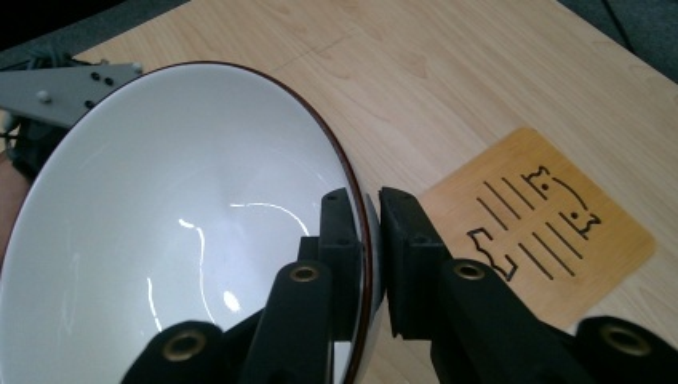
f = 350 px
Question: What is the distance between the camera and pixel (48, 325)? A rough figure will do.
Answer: 6 inches.

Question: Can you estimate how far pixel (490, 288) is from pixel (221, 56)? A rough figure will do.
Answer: 15 inches.

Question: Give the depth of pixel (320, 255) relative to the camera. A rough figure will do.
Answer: 3 inches.

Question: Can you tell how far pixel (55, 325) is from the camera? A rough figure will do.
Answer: 6 inches.

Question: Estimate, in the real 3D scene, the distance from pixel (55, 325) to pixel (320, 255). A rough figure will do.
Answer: 5 inches.

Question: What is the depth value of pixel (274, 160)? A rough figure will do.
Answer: 6 inches.

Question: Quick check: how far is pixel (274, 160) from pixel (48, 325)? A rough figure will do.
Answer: 4 inches.

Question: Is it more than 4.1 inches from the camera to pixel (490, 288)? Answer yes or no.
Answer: No.

